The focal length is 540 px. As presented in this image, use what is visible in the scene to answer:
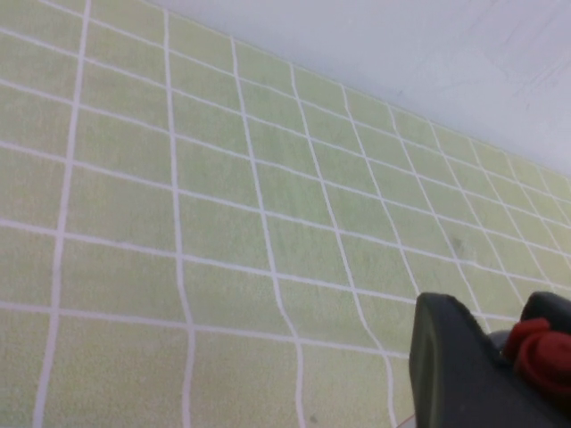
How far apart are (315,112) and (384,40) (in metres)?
0.095

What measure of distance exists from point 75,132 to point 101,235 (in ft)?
0.197

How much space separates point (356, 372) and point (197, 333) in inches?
2.99

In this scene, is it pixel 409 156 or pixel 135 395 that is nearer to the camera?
pixel 135 395

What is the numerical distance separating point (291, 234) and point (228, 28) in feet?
0.611

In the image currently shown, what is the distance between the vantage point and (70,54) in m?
0.284

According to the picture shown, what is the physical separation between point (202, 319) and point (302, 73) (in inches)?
9.53

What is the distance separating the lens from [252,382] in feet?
0.694

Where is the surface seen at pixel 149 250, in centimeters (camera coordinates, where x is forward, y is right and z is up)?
(22.8, -5.5, -1.2)

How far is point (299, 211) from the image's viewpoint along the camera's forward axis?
29.7cm

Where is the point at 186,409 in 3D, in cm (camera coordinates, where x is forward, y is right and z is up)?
(19.1, -3.3, -6.6)

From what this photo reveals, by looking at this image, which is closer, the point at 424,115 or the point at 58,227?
the point at 58,227

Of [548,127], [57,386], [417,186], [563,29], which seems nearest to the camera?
[57,386]

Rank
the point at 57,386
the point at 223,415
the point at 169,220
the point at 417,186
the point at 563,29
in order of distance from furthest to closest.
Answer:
the point at 563,29
the point at 417,186
the point at 169,220
the point at 223,415
the point at 57,386

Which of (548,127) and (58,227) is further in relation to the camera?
(548,127)

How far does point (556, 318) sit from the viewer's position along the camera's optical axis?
10.1 centimetres

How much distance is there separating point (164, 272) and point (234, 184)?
7.6 centimetres

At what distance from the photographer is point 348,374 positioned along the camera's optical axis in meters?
0.238

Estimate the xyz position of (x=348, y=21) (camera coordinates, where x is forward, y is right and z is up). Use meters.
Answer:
(0.403, 0.050, 0.148)

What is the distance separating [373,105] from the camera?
430mm

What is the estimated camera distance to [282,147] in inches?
12.94

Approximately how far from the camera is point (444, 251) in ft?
1.137

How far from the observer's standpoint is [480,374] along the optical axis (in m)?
0.079
